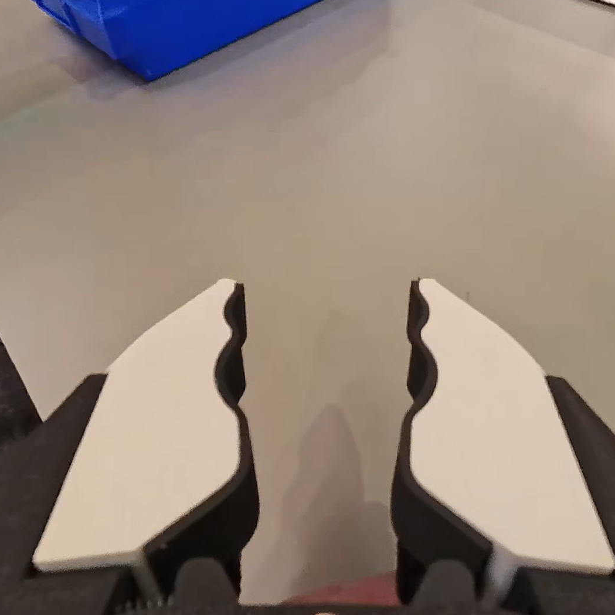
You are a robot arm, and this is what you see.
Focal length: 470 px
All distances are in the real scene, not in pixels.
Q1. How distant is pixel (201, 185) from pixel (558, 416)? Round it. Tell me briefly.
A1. My estimate is 26 centimeters.

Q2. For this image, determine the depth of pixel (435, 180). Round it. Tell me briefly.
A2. 27 centimeters, roughly.

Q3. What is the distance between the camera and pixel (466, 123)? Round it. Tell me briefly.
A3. That's 30 centimeters.

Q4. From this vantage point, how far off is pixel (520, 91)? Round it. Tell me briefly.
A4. It's roughly 32 centimeters from the lens.

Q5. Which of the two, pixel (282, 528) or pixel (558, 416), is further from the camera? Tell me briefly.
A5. Pixel (282, 528) lies farther out.

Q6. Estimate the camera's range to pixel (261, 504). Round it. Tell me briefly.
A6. Maybe 18 centimeters.

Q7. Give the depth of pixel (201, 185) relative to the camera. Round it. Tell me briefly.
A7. It's about 30 centimeters away.

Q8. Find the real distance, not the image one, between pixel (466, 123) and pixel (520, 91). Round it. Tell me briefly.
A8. I'd say 5 centimeters.

